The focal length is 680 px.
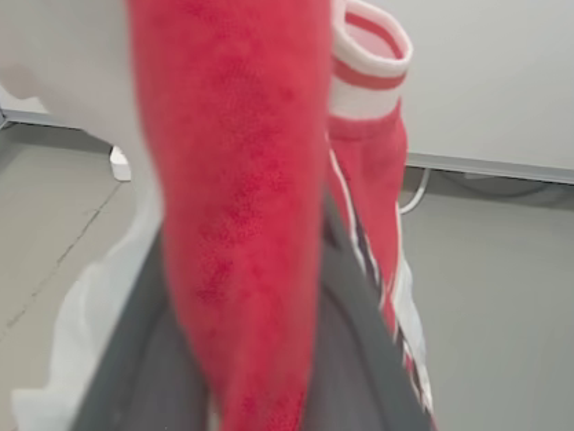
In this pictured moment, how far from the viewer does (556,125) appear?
71.8 cm

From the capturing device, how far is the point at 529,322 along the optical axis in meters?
0.717

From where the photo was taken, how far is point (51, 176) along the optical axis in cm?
94.4

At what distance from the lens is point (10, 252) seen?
0.845 metres

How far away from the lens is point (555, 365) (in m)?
0.682

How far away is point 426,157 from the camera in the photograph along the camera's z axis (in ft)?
2.607

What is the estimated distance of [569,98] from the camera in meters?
0.689

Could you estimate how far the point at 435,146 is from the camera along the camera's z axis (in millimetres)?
779

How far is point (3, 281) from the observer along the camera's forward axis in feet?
2.667

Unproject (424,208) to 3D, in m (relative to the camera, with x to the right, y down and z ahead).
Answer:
(0.167, -0.010, 0.837)
